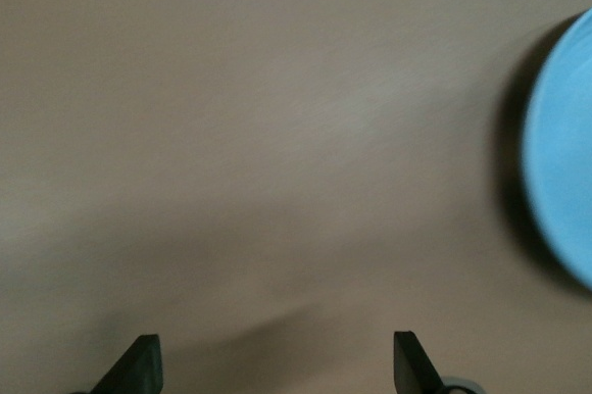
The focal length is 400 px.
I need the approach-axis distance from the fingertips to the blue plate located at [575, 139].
91 millimeters.
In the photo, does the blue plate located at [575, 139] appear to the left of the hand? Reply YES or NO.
NO.
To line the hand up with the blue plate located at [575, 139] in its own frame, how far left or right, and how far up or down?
182 millimeters right, 84 millimeters up.
